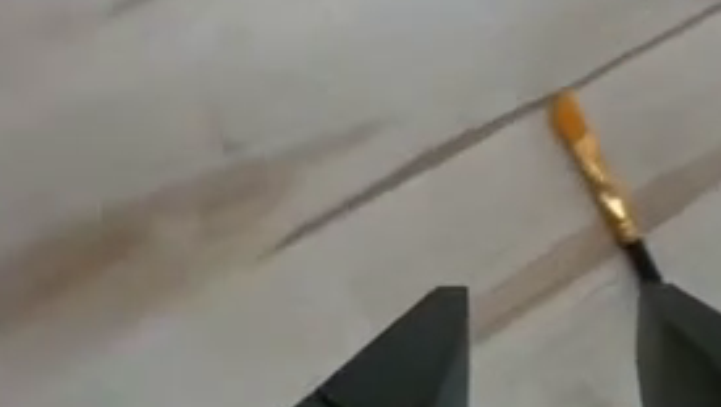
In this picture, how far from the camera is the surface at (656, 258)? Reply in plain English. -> The camera is 216 mm from the surface at (656, 258).
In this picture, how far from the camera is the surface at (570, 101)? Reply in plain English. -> The camera is 200 mm from the surface at (570, 101).
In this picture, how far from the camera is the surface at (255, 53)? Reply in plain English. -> The camera is 173 mm from the surface at (255, 53).
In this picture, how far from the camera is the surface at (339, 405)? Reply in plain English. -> The camera is 73 mm from the surface at (339, 405).
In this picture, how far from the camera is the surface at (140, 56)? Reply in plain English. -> The camera is 165 mm from the surface at (140, 56).
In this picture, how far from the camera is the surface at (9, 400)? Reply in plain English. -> The camera is 163 mm from the surface at (9, 400).
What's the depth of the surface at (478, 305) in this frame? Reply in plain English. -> Depth: 197 mm.
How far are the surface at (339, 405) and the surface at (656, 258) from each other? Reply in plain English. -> Just about 163 mm.
